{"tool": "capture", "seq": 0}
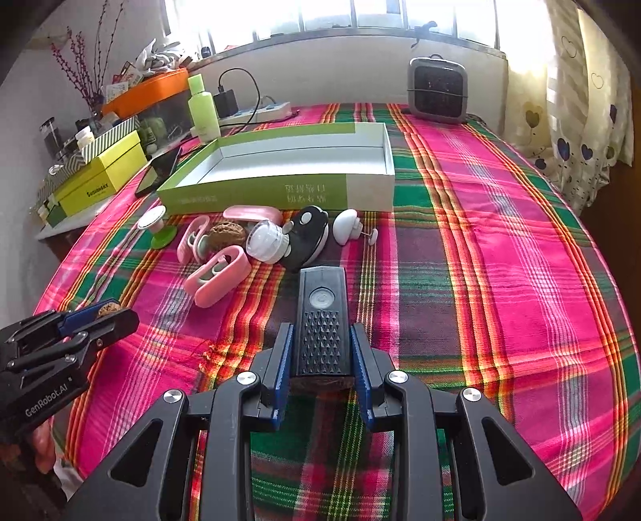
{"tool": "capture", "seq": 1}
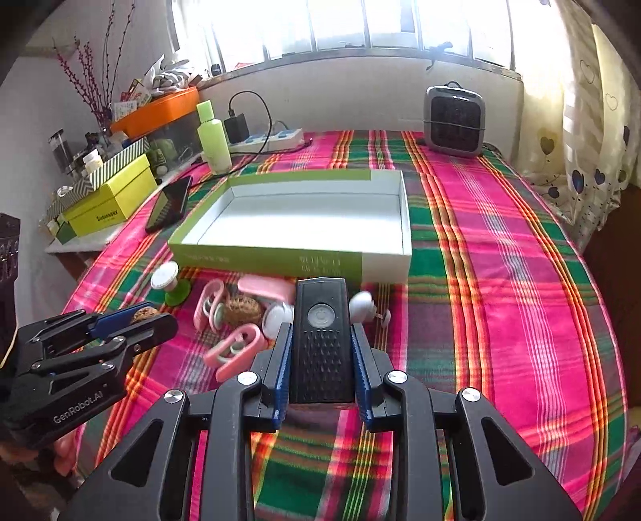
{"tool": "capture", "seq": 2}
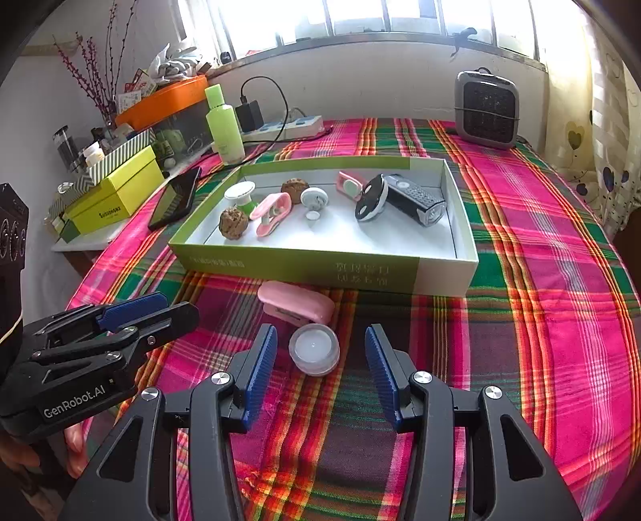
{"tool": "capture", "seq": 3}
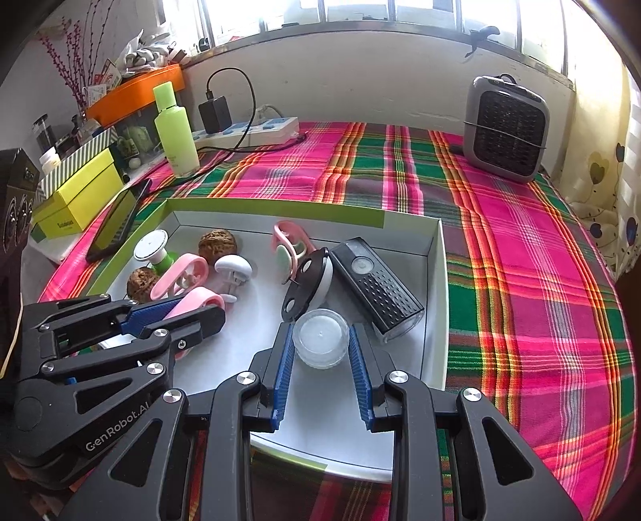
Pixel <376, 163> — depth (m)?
I'd say 0.273 metres.
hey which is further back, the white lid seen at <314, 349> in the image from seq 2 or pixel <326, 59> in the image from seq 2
The farther one is pixel <326, 59> in the image from seq 2.
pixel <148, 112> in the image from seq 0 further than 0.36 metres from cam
Yes
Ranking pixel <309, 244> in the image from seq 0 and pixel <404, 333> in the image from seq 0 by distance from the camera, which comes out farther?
Pixel <309, 244> in the image from seq 0 lies farther out.
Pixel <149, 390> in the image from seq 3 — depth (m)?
Roughly 0.066 metres.
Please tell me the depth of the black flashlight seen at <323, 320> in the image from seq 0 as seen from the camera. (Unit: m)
The camera is 0.113 metres from the black flashlight seen at <323, 320> in the image from seq 0.
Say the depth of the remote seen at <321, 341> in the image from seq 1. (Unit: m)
Looks like 0.106 metres.
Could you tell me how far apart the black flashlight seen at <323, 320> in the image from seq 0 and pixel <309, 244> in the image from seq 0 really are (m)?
Somewhere around 0.061 metres.
